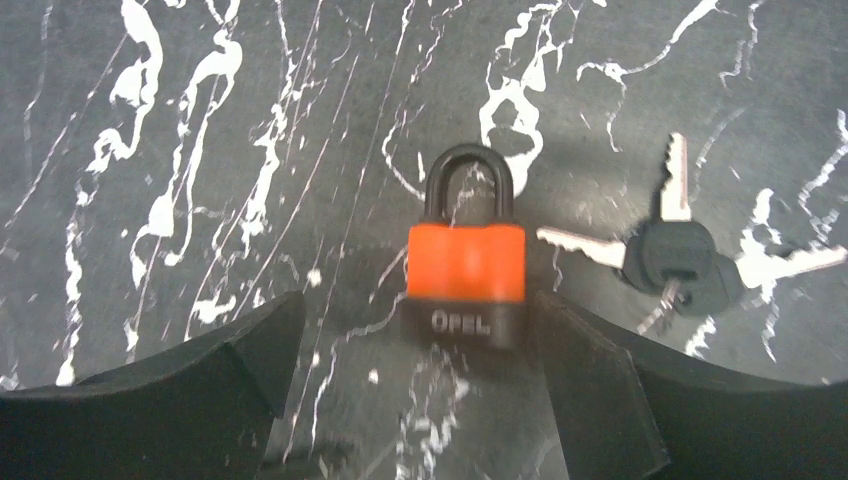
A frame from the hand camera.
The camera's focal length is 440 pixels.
If a strip of tape covers one side edge of the picture far enough to hide the orange padlock @ (465, 270) but not the keys @ (680, 250), which edge is it on: left or right? Answer in JSON.
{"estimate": "left"}
If air were blown at the keys @ (680, 250) from the photo's middle outward, which way would the keys @ (680, 250) be pushed, right or left? Answer in JSON.
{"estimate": "right"}
